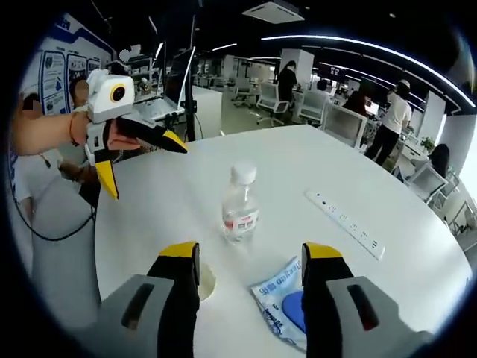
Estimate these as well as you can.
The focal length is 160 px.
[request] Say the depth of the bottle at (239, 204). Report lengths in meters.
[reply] roughly 0.213 meters
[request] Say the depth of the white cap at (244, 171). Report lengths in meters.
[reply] roughly 0.194 meters
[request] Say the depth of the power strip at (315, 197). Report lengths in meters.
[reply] roughly 0.418 meters
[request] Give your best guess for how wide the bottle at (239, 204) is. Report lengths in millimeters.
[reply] roughly 50 millimeters
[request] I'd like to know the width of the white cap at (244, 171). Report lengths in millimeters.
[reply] roughly 31 millimeters
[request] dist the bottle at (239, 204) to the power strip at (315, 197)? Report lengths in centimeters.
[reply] roughly 29.1 centimeters
